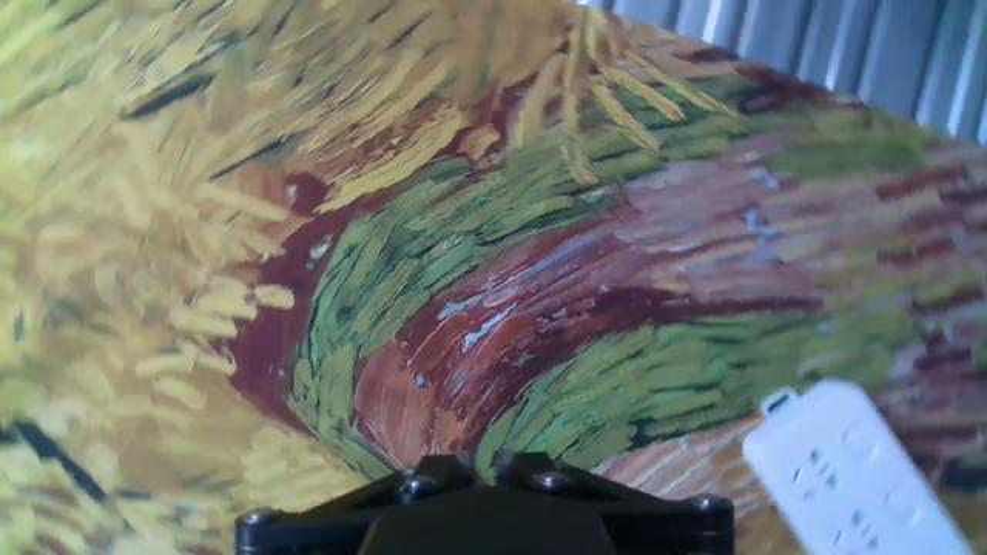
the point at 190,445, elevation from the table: 0.0 cm
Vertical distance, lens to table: 42.2 cm
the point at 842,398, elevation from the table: 2.8 cm
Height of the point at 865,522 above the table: 2.8 cm
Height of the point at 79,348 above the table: 0.0 cm
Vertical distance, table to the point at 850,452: 2.8 cm
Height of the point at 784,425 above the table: 2.6 cm
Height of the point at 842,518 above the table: 2.8 cm
